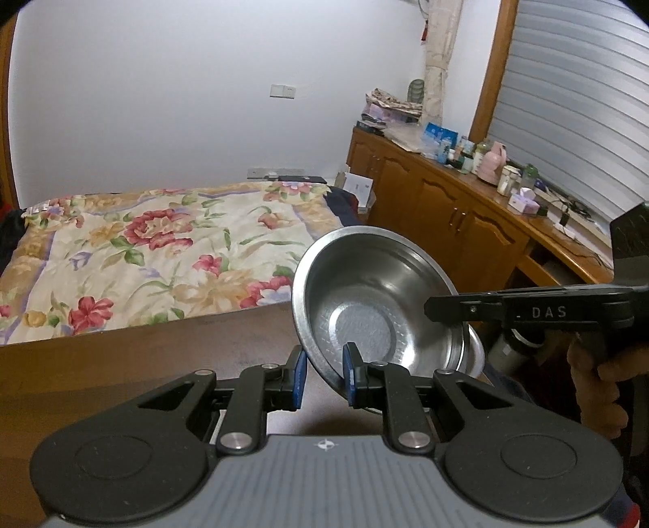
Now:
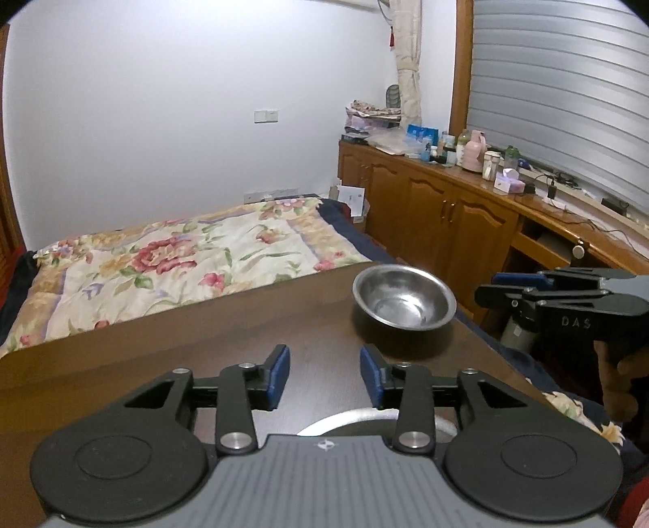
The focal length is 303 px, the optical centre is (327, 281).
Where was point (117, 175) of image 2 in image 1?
[120, 133]
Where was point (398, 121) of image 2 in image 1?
[417, 117]
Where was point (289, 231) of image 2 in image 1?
[293, 217]
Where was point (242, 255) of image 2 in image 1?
[242, 238]
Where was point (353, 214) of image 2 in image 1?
[359, 206]
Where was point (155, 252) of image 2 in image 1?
[150, 223]
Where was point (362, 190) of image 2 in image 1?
[370, 181]
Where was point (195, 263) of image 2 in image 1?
[191, 241]
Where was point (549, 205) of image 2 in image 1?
[558, 232]
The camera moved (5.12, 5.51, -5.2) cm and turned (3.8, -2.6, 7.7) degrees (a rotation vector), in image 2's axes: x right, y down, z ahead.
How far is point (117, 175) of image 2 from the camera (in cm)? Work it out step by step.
Same point in image 1: (120, 133)
Lens distortion: too large to triangulate
Estimated depth ≈ 158.6 cm
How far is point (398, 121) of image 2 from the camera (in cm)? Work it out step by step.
Same point in image 1: (417, 117)
Lens distortion: too large to triangulate
Estimated depth ≈ 197.4 cm
